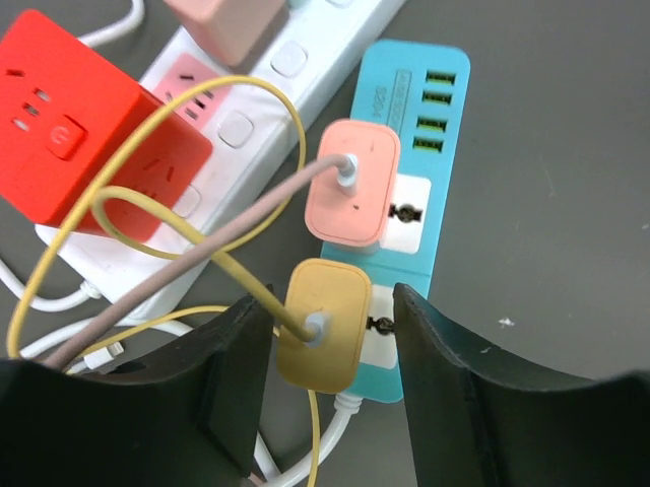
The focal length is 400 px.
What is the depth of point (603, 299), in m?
0.185
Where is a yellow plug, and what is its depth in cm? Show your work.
Location: (330, 288)
Edge pixels: (311, 389), (335, 261)
Apparent size = √((335 − 311)² + (389 − 261)²) = 130 px
Real size ≈ 4.2 cm
Depth = focal length × real size / apparent size = 400 × 4.2 / 130 = 12.9 cm
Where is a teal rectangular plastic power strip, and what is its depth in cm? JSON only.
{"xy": [411, 85], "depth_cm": 17.7}
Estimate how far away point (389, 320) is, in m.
0.168
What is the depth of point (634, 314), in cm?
18.2
